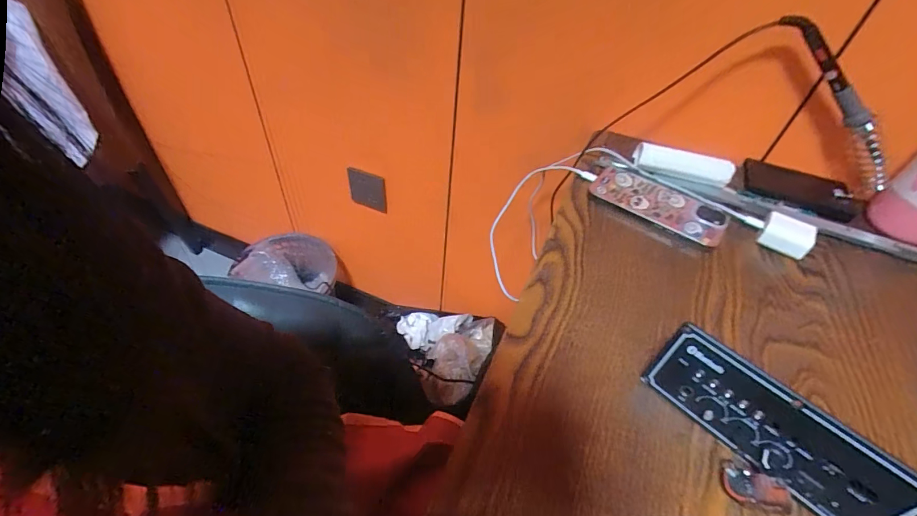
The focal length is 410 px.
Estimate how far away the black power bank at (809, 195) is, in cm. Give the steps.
Edges: (743, 177), (861, 207)
Real span across the line of sight ≈ 14.0 cm
Apparent span = √((861 − 743)² + (207 − 177)²) = 122 px
Depth = focal length × real span / apparent span = 410 × 14.0 / 122 = 47.0 cm
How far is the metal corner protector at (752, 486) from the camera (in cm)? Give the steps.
Edges: (720, 471), (791, 510)
Real span across the line of sight ≈ 5.2 cm
Apparent span = √((791 − 720)² + (510 − 471)²) = 81 px
Depth = focal length × real span / apparent span = 410 × 5.2 / 81 = 26.3 cm
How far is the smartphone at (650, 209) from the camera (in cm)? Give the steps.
Edges: (597, 176), (723, 234)
Real span across the line of sight ≈ 15.4 cm
Apparent span = √((723 − 597)² + (234 − 176)²) = 139 px
Depth = focal length × real span / apparent span = 410 × 15.4 / 139 = 45.4 cm
